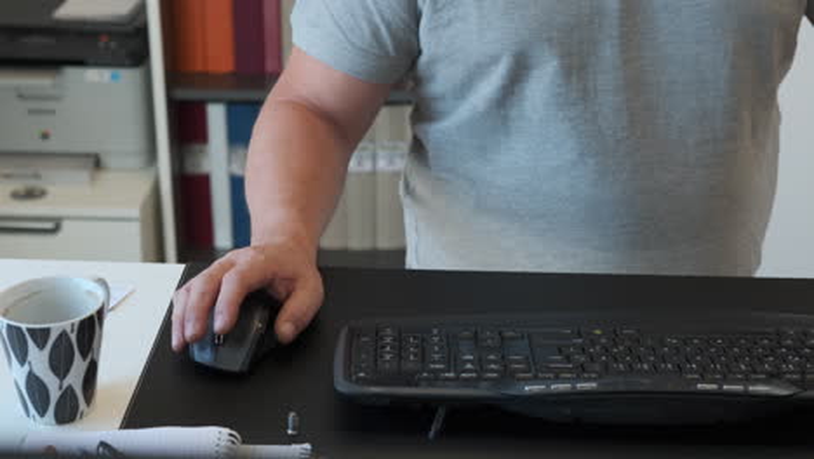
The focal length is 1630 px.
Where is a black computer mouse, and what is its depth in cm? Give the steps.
Pixel: (240, 338)
Endpoints: (206, 365), (279, 305)
Apparent size = sqrt((279 - 206)**2 + (365 - 305)**2) = 94 px
True size ~ 10.5 cm
Distance from the camera = focal length * true size / apparent size = 1630 * 10.5 / 94 = 182.1 cm
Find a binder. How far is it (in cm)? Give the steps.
Pixel: (195, 176)
Endpoints: (190, 103), (199, 247)
Apparent size = sqrt((199 - 190)**2 + (247 - 103)**2) = 144 px
True size ~ 30.8 cm
Distance from the camera = focal length * true size / apparent size = 1630 * 30.8 / 144 = 348.6 cm
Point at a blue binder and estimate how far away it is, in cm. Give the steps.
Pixel: (237, 167)
Endpoints: (239, 247), (240, 105)
Apparent size = sqrt((240 - 239)**2 + (247 - 105)**2) = 142 px
True size ~ 29.8 cm
Distance from the camera = focal length * true size / apparent size = 1630 * 29.8 / 142 = 342.1 cm
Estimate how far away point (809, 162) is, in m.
3.401
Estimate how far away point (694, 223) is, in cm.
211.3
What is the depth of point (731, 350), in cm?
176.2
